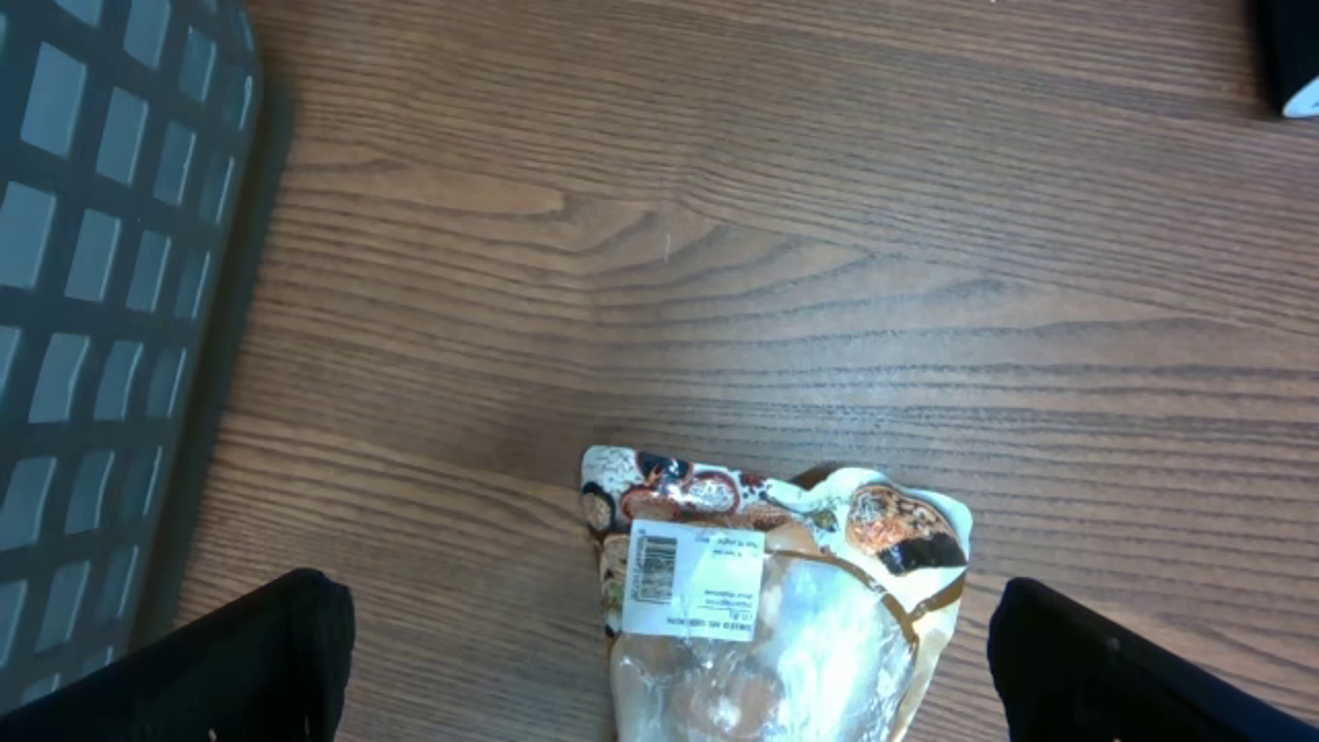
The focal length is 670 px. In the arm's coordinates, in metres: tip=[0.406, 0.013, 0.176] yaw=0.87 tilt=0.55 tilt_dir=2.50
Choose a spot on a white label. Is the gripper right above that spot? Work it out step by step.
White label: at (693, 565)
Spot straight below the gripper: (678, 503)
Gap right in the picture ≈ 0.005 m
Gap up in the picture ≈ -0.022 m
Picture right, in the arm's axes = (cos(yaw), sin(yaw)) = (cos(0.87), sin(0.87)) = (0.645, 0.764)
Picture up, in the arm's axes = (-sin(yaw), cos(yaw)) = (-0.764, 0.645)
Move = gap right × picture right + gap up × picture up = 0.005 × (0.645, 0.764) + (-0.022) × (-0.764, 0.645) = (0.020, -0.010) m
New position = tip + move = (0.406, 0.013) + (0.020, -0.010) = (0.426, 0.003) m
Distance to move = √(0.020² + (-0.010)²) = 0.022 m
Lined up (within 0.02 m)? 0.022 ≥ 0.02, so no
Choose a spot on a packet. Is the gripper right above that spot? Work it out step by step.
Packet: at (780, 586)
Spot straight below the gripper: (678, 503)
Gap right in the picture ≈ 0.038 m
Gap up in the picture ≈ -0.031 m
Picture right, in the arm's axes = (cos(yaw), sin(yaw)) = (cos(0.87), sin(0.87)) = (0.645, 0.764)
Picture up, in the arm's axes = (-sin(yaw), cos(yaw)) = (-0.764, 0.645)
Move = gap right × picture right + gap up × picture up = 0.038 × (0.645, 0.764) + (-0.031) × (-0.764, 0.645) = (0.048, 0.009) m
New position = tip + move = (0.406, 0.013) + (0.048, 0.009) = (0.454, 0.022) m
Distance to move = √(0.048² + 0.009²) = 0.049 m
Lined up (within 0.02 m)? 0.049 ≥ 0.02, so no
